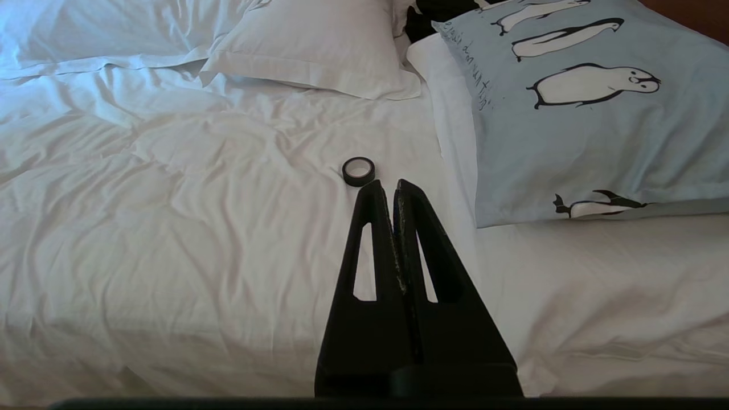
Which is nearer to the camera, would you say: the spot at pixel (704, 115) or the spot at pixel (65, 341)?
A) the spot at pixel (65, 341) B) the spot at pixel (704, 115)
-> B
Range to the spot at pixel (217, 146)?
A) 1392 millimeters B) 676 millimeters
-> B
What distance separates the spot at pixel (492, 39) from the camera?
A) 554 millimeters B) 4199 millimeters C) 1089 millimeters D) 2138 millimeters
-> A
What's the depth of the spot at pixel (678, 70) in this frame?
A) 365 millimeters B) 117 millimeters C) 250 millimeters D) 171 millimeters
-> A
Let me know the depth of the spot at pixel (218, 151).
A) 1362 millimeters B) 323 millimeters C) 664 millimeters
-> C
Please tell me the depth of the spot at pixel (263, 362) as seen from the camera.
A) 1844 millimeters B) 443 millimeters C) 904 millimeters
-> B
